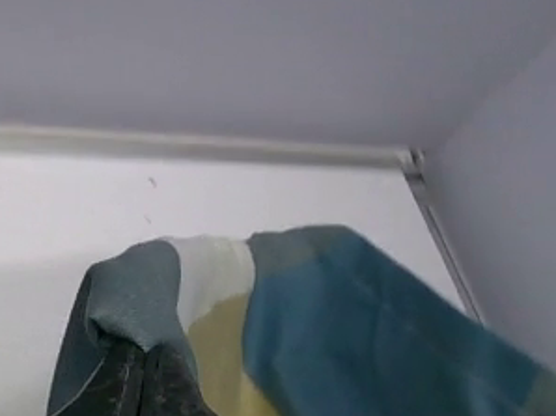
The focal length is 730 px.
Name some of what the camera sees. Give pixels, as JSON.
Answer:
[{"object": "fabric", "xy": [361, 357]}]

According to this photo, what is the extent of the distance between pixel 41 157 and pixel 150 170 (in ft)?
0.351

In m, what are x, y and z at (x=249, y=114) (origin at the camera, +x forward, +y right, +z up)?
(0.729, -0.030, 0.090)

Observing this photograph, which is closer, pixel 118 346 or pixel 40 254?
pixel 118 346

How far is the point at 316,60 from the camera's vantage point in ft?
2.277

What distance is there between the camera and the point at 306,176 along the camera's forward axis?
820mm

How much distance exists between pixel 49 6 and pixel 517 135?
0.513m

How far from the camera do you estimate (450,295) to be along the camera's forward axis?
834 mm

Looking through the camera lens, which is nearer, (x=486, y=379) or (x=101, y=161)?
(x=486, y=379)

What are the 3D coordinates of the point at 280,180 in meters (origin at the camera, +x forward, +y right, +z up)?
(0.794, 0.001, 0.029)

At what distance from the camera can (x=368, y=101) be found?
779mm

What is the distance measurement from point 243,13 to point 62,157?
0.677ft

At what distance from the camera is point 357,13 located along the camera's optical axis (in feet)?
2.169

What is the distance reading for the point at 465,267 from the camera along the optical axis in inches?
34.04

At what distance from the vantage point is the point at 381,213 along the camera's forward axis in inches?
33.46

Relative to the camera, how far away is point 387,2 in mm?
660

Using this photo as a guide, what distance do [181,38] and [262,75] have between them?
0.331 ft

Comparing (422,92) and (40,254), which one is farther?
(422,92)
